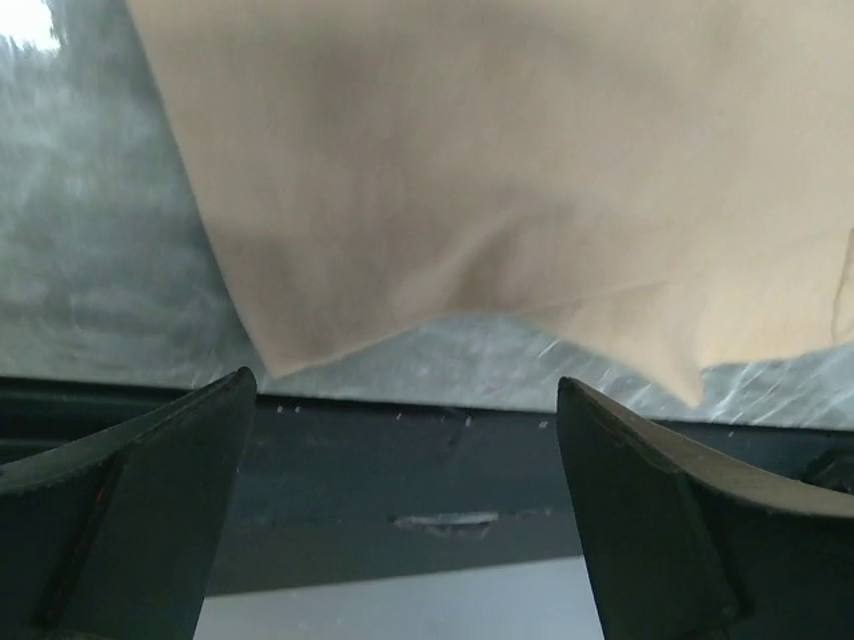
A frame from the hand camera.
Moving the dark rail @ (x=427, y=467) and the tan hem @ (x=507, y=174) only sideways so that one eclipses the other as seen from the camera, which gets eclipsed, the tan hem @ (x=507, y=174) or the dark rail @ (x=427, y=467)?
The dark rail
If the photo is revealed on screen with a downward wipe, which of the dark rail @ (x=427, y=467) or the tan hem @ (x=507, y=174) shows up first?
The tan hem
